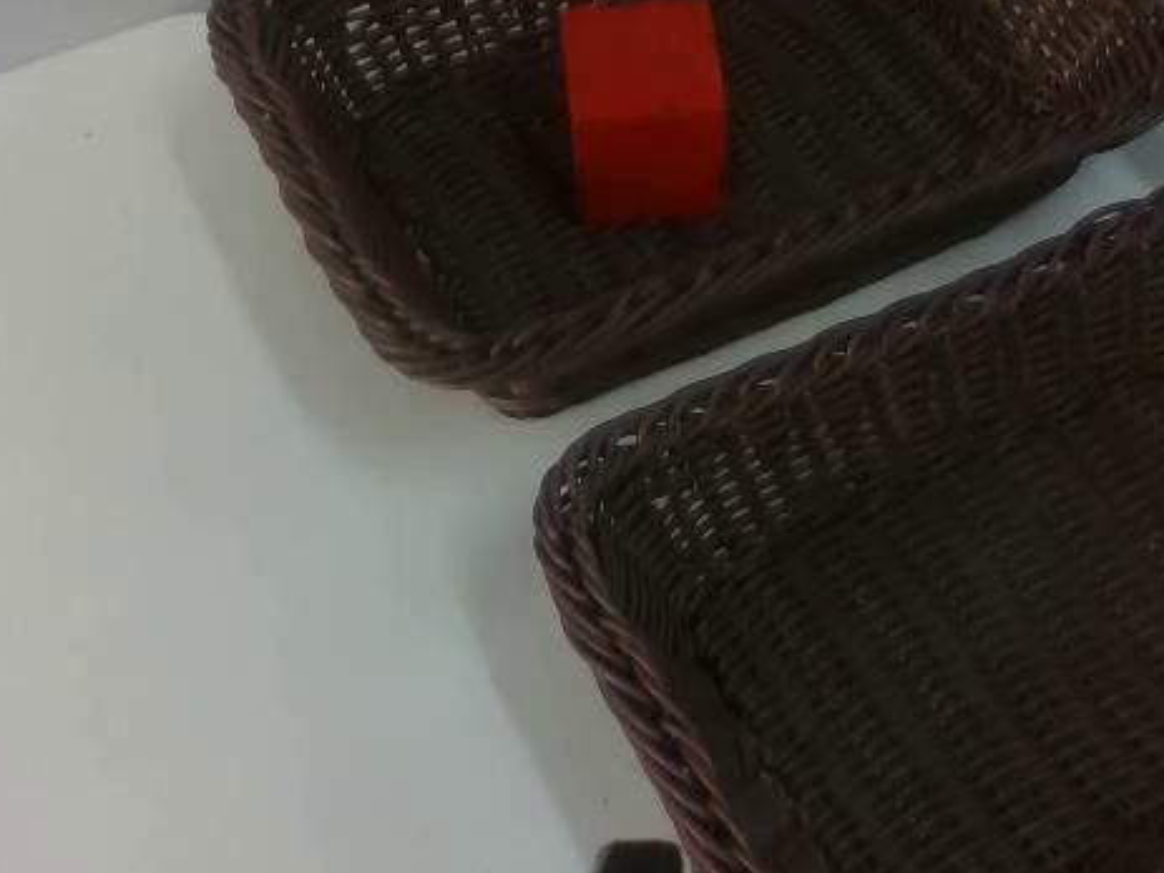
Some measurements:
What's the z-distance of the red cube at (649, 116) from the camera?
It's roughly 48.2 cm from the lens.
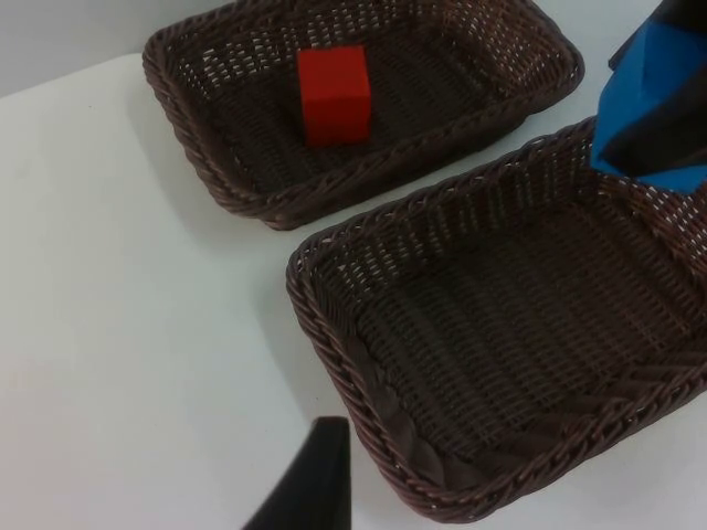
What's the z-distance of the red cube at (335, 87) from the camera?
It's roughly 48.5 cm from the lens.
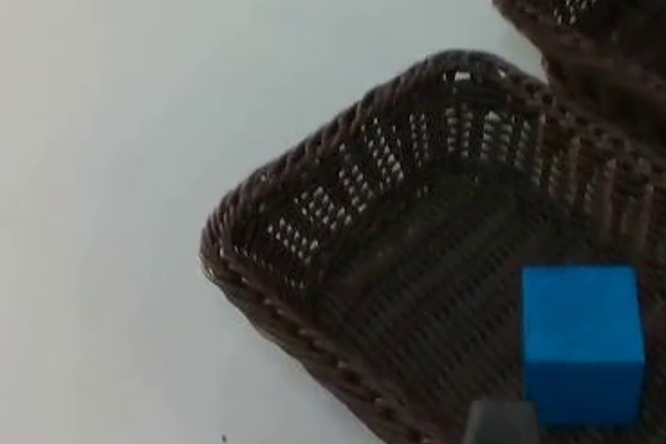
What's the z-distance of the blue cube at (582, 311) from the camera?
It's roughly 46.4 cm from the lens.
